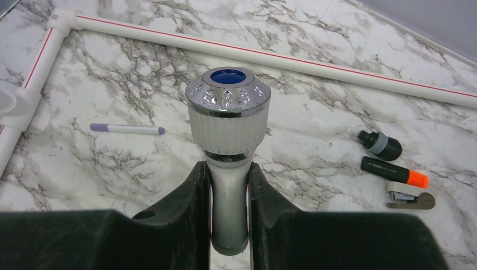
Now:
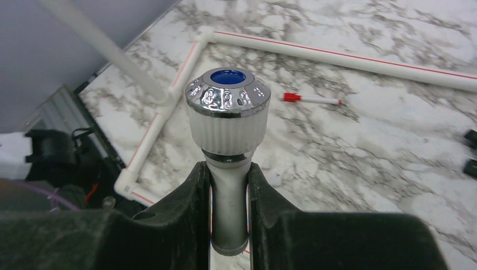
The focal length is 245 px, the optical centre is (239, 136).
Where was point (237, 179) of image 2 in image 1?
moved
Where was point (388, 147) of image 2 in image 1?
[301, 156]
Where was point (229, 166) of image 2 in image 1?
moved
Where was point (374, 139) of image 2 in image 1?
[288, 151]
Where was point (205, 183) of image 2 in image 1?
on the gripper
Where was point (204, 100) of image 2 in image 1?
moved
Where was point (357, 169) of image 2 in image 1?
[277, 184]
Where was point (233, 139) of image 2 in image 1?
moved
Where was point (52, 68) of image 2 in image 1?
out of view
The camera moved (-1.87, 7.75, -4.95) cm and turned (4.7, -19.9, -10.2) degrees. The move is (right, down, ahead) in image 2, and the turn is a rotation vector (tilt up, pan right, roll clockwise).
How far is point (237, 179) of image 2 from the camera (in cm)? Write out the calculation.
Match in image 1: it moved, so can't triangulate
Depth ~ 12.1 cm
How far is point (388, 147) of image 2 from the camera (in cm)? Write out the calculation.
Match in image 1: (301, 156)
Lens distortion: small
Corrected for the turn = (301, 156) rotated by (-4.7, 19.9, 10.2) degrees = (398, 203)
Disparity in y = 203 - 147 = 56 px
Pixels from centre = 203 - 136 = 67 px
Depth = (focal length * move down - pixels from centre * move ahead) / disparity = (245 * 7.75 - 67 * (-4.95)) / 56 = (1898.75 - (-331.65)) / 56 = 2230.4 / 56 = 39.8 cm
